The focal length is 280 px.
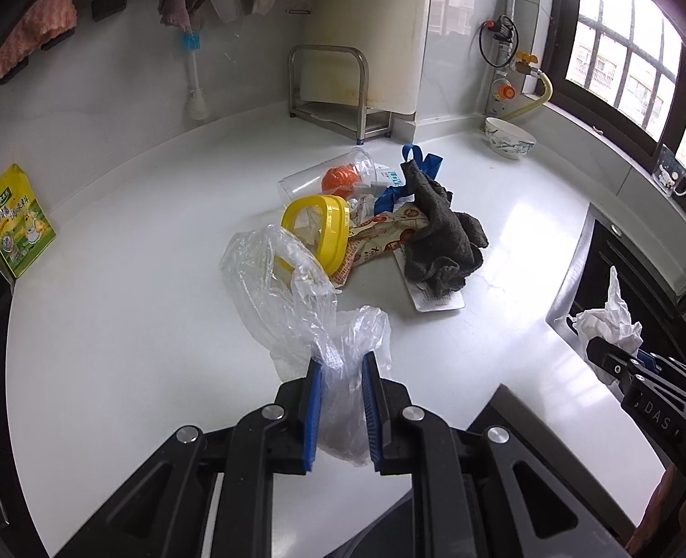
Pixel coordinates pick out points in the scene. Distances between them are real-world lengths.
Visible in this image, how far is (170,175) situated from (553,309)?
56.6cm

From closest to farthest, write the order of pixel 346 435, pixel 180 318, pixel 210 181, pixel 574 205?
1. pixel 346 435
2. pixel 180 318
3. pixel 210 181
4. pixel 574 205

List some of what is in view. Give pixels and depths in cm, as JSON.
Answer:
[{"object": "crumpled dark grey cloth", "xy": [443, 234], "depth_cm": 20.4}, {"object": "glossy white countertop", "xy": [115, 303], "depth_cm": 21.8}, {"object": "plastic bag", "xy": [288, 294], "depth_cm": 13.0}]

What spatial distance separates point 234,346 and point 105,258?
236 mm

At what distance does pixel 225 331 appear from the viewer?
0.689ft

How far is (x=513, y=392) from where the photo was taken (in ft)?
0.602

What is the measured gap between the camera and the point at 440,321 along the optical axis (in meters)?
0.225

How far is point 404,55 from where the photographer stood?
0.290 meters

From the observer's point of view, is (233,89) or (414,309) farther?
(233,89)

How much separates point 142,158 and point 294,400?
0.516 meters

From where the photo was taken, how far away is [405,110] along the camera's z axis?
1.130 feet

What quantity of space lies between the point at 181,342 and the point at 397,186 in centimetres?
25.7

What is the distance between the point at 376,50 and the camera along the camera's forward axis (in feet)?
1.011

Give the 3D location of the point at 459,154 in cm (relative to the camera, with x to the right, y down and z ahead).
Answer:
(21.5, -23.2, 44.8)

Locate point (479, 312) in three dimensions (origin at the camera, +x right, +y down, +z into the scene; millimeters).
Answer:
(125, 29, 233)

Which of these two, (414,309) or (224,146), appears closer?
(414,309)

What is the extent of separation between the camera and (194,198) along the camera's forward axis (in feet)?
1.076

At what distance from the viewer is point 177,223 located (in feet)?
0.971
